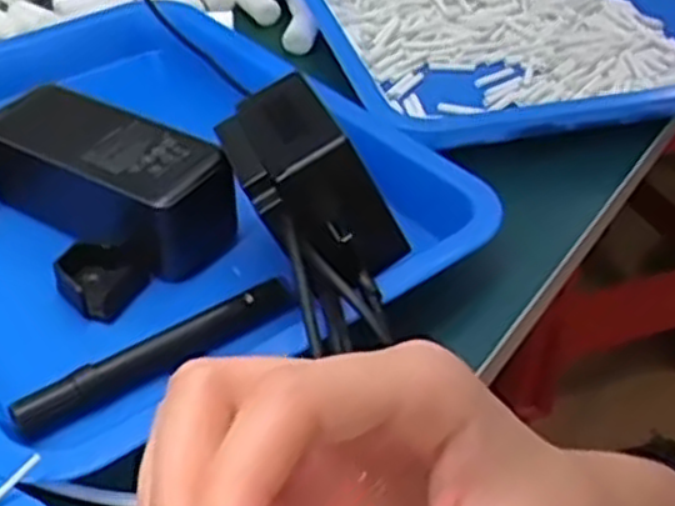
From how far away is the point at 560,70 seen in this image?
22.54 inches

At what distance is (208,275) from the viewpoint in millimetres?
437

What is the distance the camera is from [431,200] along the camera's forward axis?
45.6 centimetres

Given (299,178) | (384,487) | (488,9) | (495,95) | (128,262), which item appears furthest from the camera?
(488,9)

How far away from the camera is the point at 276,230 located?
0.374m

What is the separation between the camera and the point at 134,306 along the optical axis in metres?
0.419

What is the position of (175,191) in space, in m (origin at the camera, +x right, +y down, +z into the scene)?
(-0.074, -0.028, 0.411)

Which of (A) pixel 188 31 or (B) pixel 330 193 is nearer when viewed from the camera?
(B) pixel 330 193

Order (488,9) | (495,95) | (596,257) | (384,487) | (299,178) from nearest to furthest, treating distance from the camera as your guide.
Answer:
(384,487), (299,178), (495,95), (488,9), (596,257)

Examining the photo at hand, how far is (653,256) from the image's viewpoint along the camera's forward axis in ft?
5.428

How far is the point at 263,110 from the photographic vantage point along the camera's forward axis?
0.404 metres

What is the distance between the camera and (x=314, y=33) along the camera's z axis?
1.939 ft

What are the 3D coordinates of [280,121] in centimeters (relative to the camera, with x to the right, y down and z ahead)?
(-2.5, -5.7, 39.2)

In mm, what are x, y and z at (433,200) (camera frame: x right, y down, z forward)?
(48, -27, 455)

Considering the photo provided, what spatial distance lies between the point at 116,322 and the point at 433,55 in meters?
0.300

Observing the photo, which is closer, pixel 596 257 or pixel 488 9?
pixel 488 9

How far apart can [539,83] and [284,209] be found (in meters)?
0.265

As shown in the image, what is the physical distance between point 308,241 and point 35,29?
35.3 cm

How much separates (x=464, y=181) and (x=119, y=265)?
0.173 metres

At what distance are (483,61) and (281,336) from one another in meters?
0.302

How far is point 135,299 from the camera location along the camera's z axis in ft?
1.392

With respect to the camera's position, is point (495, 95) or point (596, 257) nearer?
point (495, 95)

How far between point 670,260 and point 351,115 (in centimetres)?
131.7
